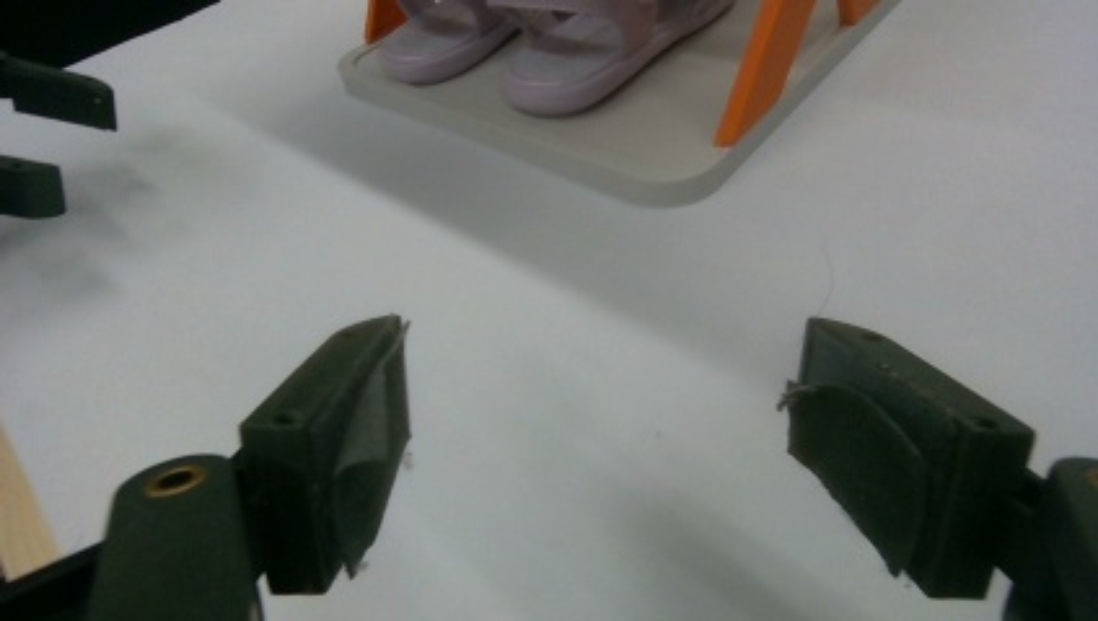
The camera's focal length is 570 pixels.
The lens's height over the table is 14.5 cm.
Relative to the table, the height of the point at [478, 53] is 1.5 cm.
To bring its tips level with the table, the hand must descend 5.5 cm.
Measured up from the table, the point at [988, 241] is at 0.0 cm.
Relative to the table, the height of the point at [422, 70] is 1.8 cm.
